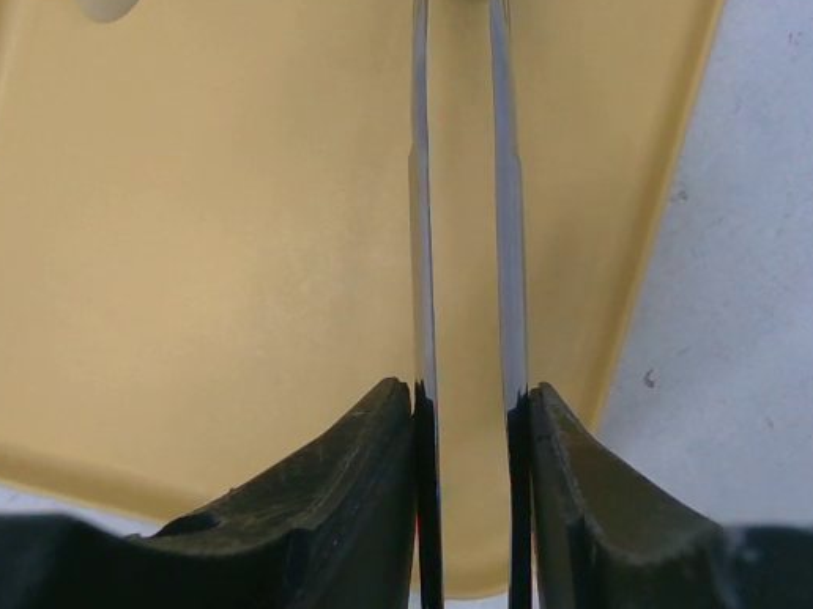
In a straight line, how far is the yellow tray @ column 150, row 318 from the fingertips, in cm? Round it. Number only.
13
